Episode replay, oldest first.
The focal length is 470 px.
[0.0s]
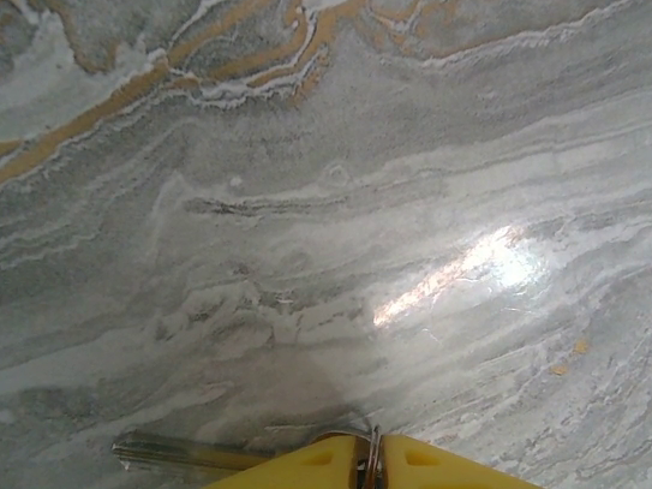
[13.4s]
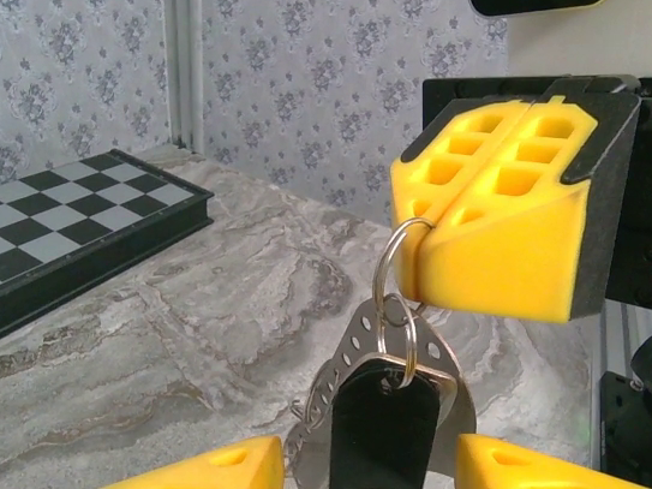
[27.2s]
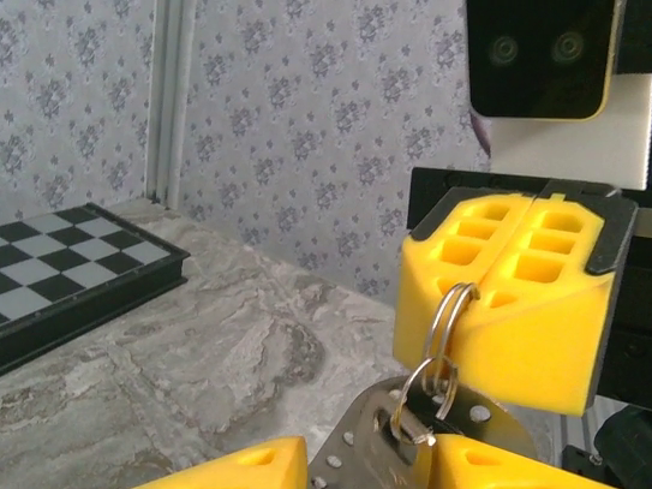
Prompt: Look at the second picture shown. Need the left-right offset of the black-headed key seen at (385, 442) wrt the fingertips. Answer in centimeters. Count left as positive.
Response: -0.4

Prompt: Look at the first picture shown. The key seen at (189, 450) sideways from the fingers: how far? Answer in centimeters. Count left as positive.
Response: 3.3

